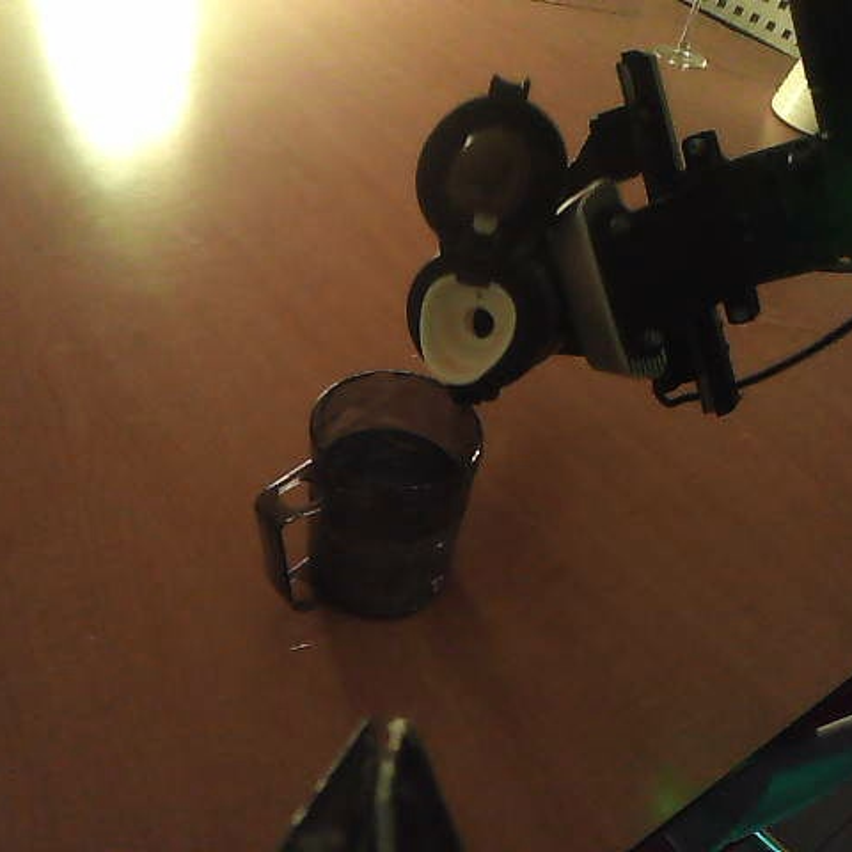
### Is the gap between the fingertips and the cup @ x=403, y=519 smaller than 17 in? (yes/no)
Yes.

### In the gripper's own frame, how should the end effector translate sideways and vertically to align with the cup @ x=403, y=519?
Left by 0.7 in, down by 4.9 in.

